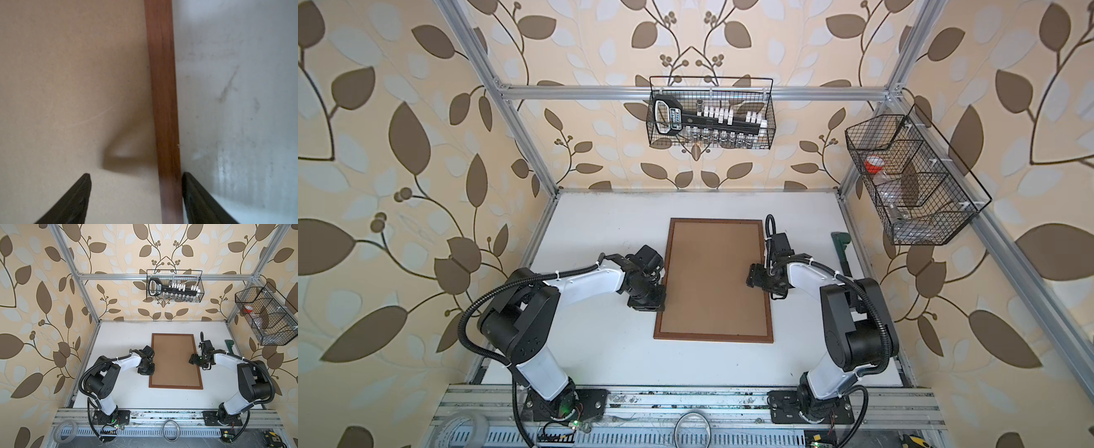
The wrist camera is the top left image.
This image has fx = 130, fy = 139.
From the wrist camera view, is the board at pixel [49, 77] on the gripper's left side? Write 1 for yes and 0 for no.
1
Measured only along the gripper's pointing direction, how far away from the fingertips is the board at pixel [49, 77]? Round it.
0.05 m.
